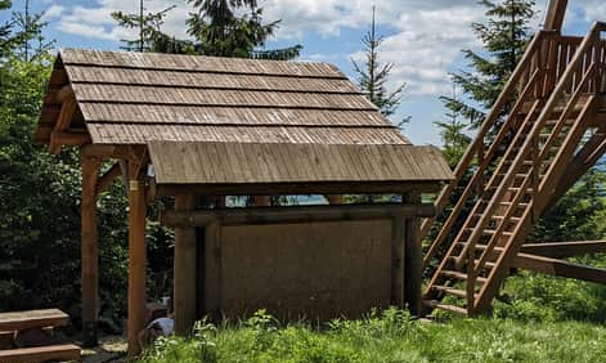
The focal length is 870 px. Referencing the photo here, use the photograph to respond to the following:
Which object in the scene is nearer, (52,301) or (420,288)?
(420,288)

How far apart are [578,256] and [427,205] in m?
5.31

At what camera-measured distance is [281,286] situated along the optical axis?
33.8 ft

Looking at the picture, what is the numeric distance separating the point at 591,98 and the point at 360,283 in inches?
162

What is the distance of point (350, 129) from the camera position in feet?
38.7

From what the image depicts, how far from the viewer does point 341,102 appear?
1252cm

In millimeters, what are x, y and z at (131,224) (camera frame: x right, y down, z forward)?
(-2116, 532, 10833)

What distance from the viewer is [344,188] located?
34.8 ft

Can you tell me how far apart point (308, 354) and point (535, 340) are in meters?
2.46

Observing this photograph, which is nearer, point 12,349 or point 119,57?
point 12,349

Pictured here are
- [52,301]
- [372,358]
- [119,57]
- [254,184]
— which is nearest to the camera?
[372,358]

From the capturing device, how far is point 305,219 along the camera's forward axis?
10374 millimetres

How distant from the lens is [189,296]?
9955mm

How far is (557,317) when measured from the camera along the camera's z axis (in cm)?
1140

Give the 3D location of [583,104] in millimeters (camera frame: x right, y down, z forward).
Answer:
(3915, -1068, 11984)

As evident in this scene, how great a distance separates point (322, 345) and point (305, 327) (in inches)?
44.0

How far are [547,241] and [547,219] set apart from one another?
0.49 m

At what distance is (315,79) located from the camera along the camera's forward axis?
13198 millimetres

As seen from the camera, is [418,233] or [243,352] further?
[418,233]

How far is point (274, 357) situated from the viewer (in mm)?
7936

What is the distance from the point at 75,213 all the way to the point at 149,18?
684cm

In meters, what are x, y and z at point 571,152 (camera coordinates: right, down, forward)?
(3.59, -0.39, 11.48)

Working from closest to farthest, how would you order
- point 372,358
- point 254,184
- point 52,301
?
point 372,358, point 254,184, point 52,301
